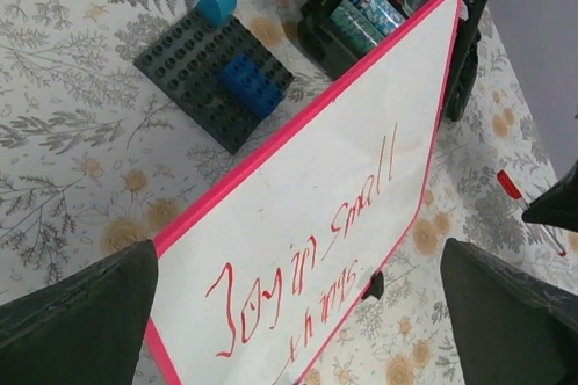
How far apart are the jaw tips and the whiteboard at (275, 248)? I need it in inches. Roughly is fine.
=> 6 in
